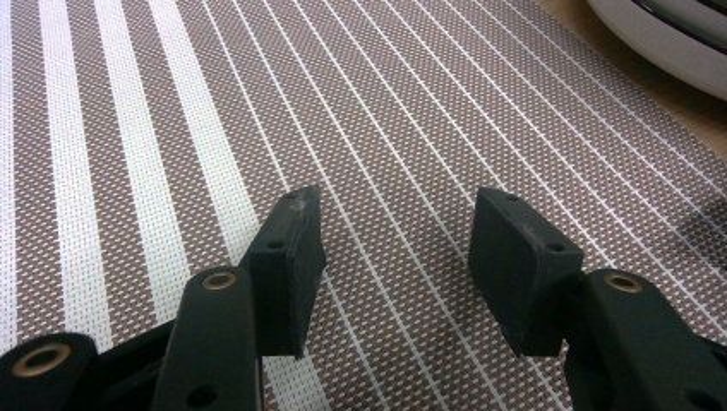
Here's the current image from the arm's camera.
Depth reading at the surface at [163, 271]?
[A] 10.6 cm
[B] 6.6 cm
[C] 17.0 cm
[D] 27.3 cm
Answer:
A
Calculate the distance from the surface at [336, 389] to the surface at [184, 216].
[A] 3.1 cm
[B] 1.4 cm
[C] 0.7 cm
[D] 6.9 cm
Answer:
D
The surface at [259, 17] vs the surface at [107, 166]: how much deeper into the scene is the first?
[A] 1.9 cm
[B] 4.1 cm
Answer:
B
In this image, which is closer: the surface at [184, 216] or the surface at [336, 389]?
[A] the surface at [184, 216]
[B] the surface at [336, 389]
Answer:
B
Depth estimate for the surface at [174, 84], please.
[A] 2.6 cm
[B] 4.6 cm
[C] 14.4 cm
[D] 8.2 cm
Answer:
C
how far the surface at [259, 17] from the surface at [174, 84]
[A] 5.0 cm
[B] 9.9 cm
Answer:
A
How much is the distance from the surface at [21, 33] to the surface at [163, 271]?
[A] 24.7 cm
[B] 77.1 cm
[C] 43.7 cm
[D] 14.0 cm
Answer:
D
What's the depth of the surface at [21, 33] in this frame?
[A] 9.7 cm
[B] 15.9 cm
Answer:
B
